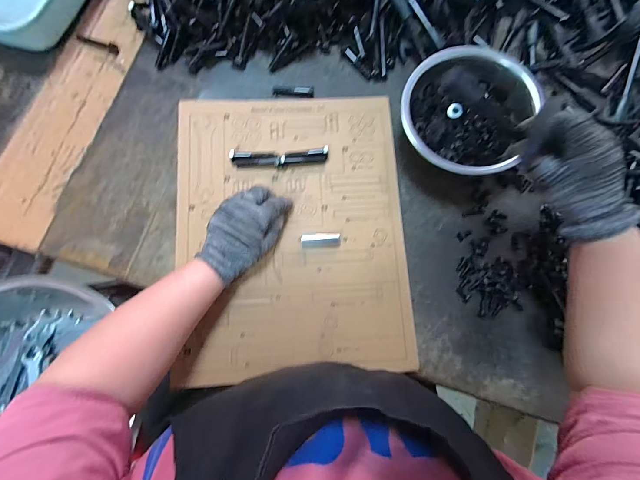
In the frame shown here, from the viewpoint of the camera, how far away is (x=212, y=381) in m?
0.363

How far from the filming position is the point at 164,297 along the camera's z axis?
1.002ft

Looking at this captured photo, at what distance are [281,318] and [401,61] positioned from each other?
42.0 centimetres

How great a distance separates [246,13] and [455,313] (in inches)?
20.02

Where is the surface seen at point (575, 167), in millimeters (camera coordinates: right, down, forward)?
(225, -64, 265)

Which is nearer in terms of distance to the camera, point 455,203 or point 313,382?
point 313,382

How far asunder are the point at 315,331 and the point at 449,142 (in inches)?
12.54

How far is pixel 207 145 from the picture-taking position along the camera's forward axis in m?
0.419

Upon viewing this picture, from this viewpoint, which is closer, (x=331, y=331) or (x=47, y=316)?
(x=331, y=331)

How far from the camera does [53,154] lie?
0.417 m

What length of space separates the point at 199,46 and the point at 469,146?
410 mm

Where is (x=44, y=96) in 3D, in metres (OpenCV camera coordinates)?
(-0.396, -0.206, 0.433)

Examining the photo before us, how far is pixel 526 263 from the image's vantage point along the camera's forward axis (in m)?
0.406

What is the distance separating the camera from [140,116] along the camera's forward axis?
43.6cm

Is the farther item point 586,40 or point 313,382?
point 586,40

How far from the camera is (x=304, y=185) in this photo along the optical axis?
0.415 meters

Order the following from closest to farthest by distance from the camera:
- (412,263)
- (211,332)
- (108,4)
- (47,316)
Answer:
(211,332), (412,263), (108,4), (47,316)

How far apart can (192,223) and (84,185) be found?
6.39 inches

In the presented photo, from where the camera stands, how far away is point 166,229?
40.7 cm

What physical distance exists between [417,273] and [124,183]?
423 mm

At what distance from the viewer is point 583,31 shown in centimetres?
47.2

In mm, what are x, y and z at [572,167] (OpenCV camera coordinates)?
(224, -64, 266)

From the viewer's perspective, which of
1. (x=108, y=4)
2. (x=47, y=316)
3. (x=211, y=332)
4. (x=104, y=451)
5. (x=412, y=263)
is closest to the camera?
(x=104, y=451)
